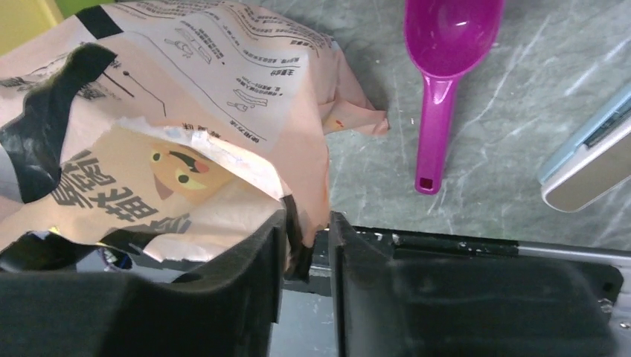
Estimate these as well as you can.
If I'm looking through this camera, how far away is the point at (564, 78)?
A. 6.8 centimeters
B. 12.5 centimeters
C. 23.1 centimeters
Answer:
C. 23.1 centimeters
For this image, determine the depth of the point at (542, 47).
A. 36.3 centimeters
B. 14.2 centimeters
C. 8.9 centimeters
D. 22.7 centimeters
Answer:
D. 22.7 centimeters
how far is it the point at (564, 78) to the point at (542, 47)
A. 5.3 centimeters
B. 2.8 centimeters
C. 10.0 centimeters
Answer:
B. 2.8 centimeters
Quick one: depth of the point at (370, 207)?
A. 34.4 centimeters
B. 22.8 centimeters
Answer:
A. 34.4 centimeters
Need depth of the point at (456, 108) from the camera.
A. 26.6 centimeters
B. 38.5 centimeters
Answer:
A. 26.6 centimeters
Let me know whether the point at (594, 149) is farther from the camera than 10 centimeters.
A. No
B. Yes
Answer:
B. Yes
